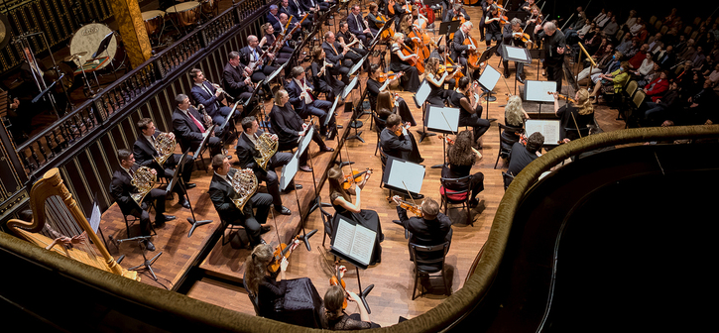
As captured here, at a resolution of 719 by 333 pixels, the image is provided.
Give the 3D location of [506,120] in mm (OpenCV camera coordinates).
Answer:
(2176, -684, 6932)

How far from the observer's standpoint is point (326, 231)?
17.0 feet

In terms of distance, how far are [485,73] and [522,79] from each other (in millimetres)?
2695

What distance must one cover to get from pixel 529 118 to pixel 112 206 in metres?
6.04

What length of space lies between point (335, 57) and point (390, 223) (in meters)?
4.15

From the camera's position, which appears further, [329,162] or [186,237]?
[329,162]

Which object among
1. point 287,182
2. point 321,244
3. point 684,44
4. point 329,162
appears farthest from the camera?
point 684,44

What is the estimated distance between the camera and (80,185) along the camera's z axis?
6.64 meters

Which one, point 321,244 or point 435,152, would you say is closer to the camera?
point 321,244

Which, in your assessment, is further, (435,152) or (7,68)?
(7,68)

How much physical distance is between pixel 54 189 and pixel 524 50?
7.53 m

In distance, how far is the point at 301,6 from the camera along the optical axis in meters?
12.6

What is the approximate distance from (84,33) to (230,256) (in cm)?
403

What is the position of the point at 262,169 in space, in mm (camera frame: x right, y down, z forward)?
(-1244, 40, 6281)

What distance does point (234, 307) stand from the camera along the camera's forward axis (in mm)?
5279

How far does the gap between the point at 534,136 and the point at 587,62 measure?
5.41m

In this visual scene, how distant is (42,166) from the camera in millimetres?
6059

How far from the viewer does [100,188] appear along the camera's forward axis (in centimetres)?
701

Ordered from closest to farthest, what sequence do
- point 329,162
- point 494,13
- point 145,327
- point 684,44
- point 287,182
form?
point 145,327, point 287,182, point 329,162, point 684,44, point 494,13

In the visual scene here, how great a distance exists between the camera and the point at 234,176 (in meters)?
5.49

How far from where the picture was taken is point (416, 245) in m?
4.68

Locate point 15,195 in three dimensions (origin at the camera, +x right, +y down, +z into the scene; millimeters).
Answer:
(-3913, 328, 5732)

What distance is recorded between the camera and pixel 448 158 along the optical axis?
5.76 metres
